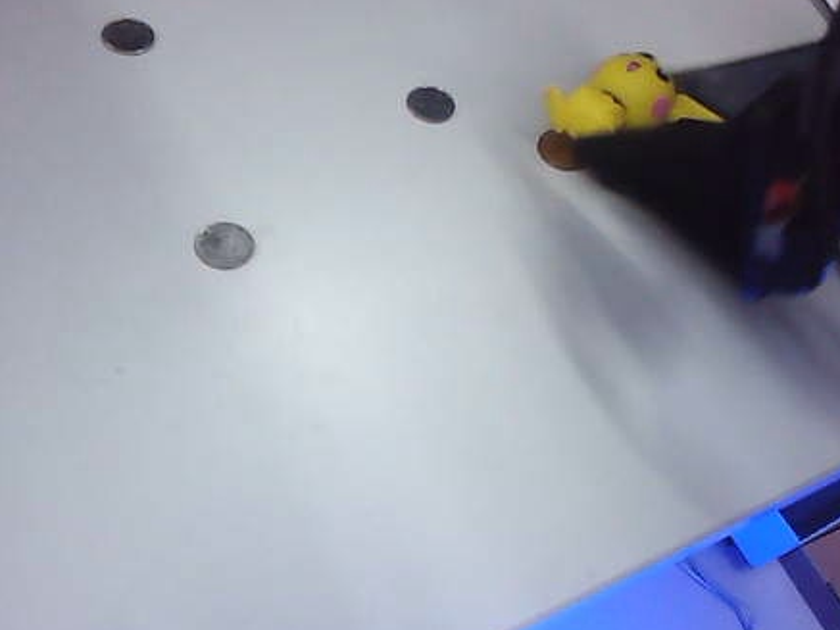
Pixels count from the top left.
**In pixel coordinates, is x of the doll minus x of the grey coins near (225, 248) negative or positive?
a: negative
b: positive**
b

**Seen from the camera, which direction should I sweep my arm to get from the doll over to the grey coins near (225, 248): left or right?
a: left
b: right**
a

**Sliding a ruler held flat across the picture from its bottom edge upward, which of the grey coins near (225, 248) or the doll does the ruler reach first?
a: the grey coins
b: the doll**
a

